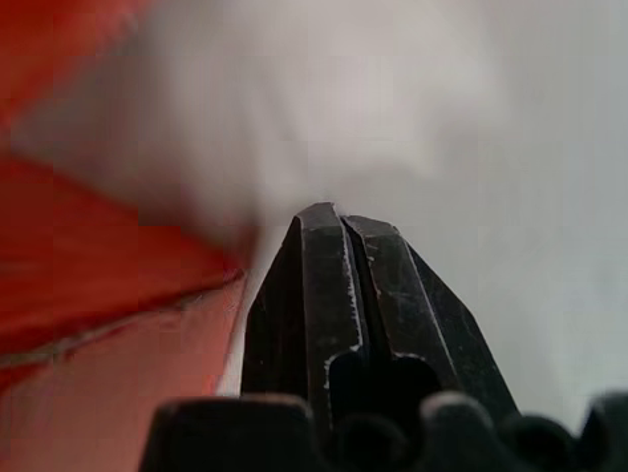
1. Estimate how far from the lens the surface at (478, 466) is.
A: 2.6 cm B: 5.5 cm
B
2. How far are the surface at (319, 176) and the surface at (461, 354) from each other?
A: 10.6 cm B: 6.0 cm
B
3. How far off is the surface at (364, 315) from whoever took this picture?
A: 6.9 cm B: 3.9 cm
A
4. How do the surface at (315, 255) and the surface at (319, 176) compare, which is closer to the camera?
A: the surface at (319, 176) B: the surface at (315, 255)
B
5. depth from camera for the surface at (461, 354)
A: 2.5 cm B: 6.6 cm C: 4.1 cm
B
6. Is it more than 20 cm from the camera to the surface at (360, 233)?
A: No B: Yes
A
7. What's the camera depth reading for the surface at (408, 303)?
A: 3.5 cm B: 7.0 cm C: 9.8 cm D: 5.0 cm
B
